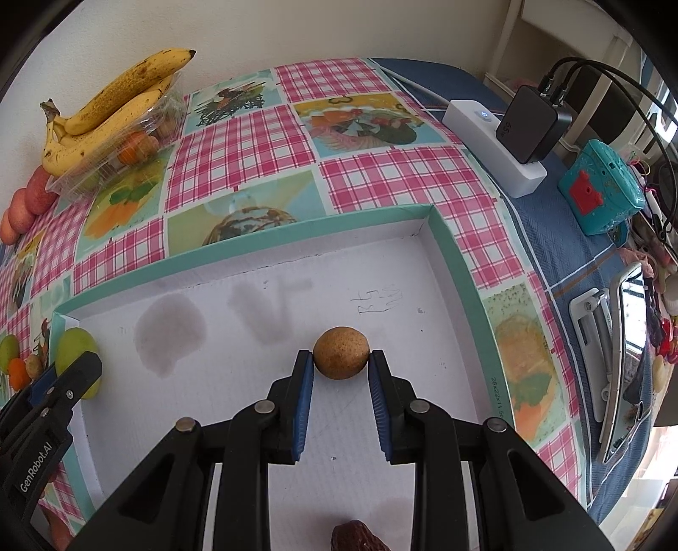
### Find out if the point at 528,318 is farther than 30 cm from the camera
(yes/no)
No.

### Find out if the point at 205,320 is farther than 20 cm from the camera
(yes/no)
No.

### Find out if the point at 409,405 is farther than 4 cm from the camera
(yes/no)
Yes.

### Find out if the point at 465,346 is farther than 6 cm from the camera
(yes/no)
Yes.

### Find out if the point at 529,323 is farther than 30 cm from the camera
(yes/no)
No.

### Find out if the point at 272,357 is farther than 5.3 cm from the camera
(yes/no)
Yes.

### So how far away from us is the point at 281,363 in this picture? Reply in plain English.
13.1 cm, roughly.

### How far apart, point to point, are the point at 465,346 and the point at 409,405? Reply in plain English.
7.4 cm or so.

